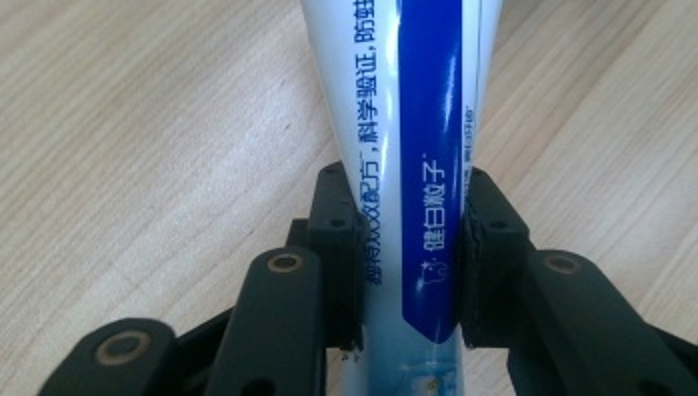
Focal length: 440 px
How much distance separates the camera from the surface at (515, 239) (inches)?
Depth: 3.0 in.

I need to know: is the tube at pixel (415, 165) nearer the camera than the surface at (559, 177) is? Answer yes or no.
yes

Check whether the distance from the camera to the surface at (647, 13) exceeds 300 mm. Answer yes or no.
no

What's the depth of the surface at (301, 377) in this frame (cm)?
Depth: 5.2 cm.

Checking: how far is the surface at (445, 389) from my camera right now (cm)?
The depth is 8.8 cm.

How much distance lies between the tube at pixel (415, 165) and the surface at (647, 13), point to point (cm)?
Estimated: 15.6 cm.

